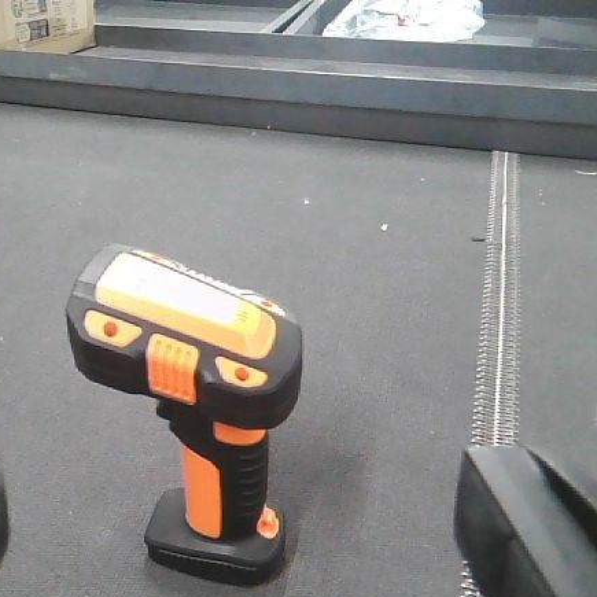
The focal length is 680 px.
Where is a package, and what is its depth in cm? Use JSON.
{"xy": [438, 21], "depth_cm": 142.9}
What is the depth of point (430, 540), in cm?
40.1
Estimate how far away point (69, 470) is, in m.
0.451
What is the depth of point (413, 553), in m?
0.394
